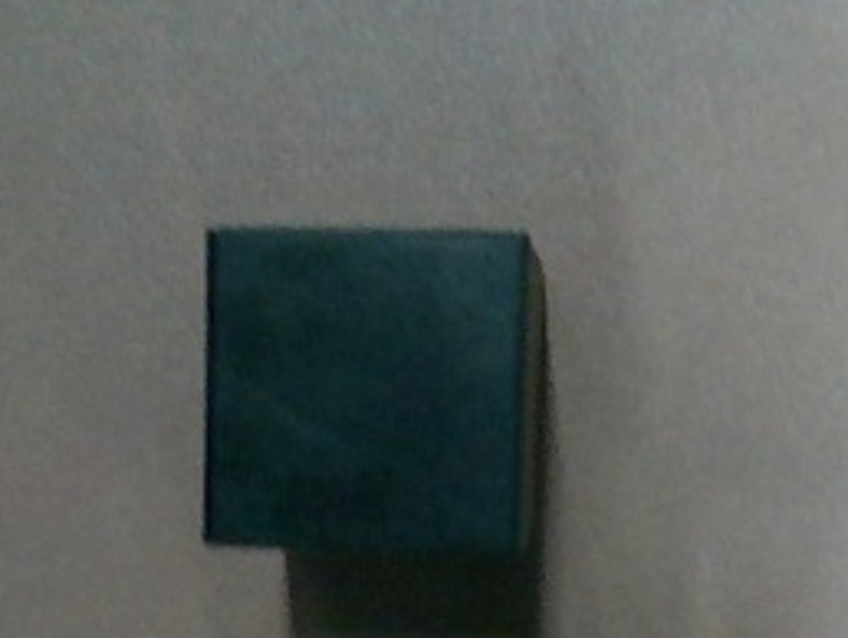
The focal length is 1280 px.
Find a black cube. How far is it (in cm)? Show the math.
Position in the image: (376, 353)
Endpoints: (209, 389), (538, 394)
Apparent size = sqrt((538 - 209)^2 + (394 - 389)^2) = 329 px
Actual size: about 3.5 cm
Depth = focal length * actual size / apparent size = 1280 * 3.5 / 329 = 13.6 cm
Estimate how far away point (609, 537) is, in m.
0.168
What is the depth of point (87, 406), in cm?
17.1
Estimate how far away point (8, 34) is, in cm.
16.8
